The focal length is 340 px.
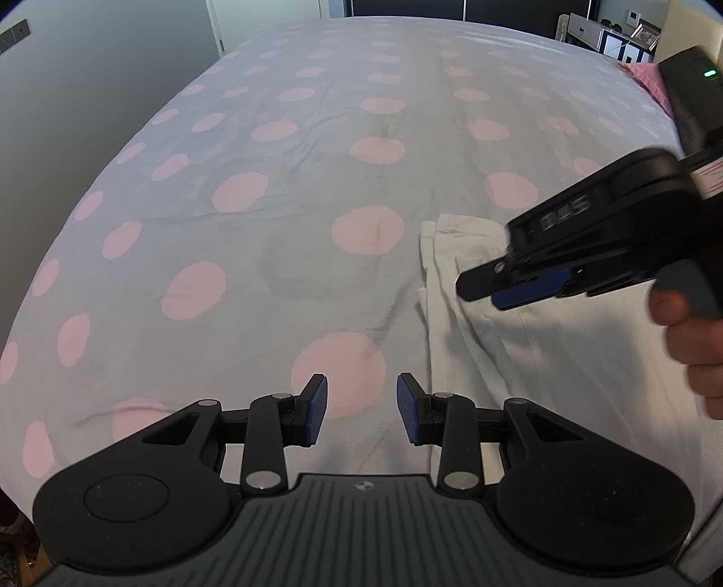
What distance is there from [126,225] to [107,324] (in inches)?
6.43

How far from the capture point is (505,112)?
0.49 m

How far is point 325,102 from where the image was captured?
0.52 meters

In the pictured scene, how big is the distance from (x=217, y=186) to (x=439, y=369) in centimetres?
35.5

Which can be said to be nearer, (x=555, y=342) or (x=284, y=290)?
(x=555, y=342)

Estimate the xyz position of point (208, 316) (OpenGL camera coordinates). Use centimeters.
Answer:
(-14.6, -1.4, -29.4)

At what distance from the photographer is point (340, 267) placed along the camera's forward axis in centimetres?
31.4

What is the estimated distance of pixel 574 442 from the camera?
0.07 meters

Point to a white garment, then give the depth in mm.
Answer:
(542,342), 260 mm

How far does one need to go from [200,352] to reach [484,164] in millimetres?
395

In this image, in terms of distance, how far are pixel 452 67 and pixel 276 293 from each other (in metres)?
0.69

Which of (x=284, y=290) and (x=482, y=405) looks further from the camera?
(x=284, y=290)

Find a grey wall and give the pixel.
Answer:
(91, 90)

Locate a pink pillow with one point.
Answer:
[646, 76]

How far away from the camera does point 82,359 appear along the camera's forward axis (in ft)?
0.90

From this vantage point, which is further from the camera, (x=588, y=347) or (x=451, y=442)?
(x=588, y=347)

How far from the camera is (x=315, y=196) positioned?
0.37 meters

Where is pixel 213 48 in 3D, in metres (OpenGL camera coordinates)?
(-1.081, 1.819, -1.731)

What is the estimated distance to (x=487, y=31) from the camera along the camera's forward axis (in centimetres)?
90.9

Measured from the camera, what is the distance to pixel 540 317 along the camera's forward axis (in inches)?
10.70
